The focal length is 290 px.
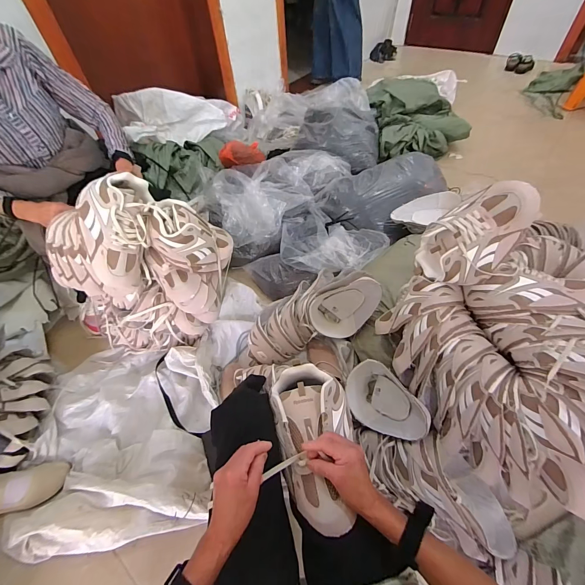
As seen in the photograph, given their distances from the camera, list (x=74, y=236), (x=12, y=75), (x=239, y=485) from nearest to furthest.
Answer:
(x=239, y=485)
(x=74, y=236)
(x=12, y=75)

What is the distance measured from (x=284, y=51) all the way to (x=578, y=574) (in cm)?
272.3

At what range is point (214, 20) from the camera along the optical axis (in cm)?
162.3

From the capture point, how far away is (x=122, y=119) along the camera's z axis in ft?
5.463

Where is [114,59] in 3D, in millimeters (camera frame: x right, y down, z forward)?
(-1044, -1366, 1730)

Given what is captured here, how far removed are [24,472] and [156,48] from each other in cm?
222.4

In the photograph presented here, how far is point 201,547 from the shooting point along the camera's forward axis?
363 mm

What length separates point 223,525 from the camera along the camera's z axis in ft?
1.193

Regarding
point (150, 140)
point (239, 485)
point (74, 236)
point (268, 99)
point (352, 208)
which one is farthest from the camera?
point (268, 99)

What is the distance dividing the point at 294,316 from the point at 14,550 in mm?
857

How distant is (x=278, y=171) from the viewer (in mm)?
1328

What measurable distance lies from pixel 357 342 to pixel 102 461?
772 millimetres

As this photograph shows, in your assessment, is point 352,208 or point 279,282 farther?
point 352,208

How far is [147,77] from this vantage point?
1871 millimetres

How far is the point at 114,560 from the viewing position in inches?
27.31

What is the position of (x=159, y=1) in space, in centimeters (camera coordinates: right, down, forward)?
(-75.5, -165.6, 167.8)

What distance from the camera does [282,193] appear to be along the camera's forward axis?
50.17 inches

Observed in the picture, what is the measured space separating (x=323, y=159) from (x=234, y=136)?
2.954 feet

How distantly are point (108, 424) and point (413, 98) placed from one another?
2.022 metres

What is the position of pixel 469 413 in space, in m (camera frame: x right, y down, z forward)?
(0.350, 0.239, 0.583)

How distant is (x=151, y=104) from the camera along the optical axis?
5.221ft

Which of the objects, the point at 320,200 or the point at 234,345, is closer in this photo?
the point at 234,345
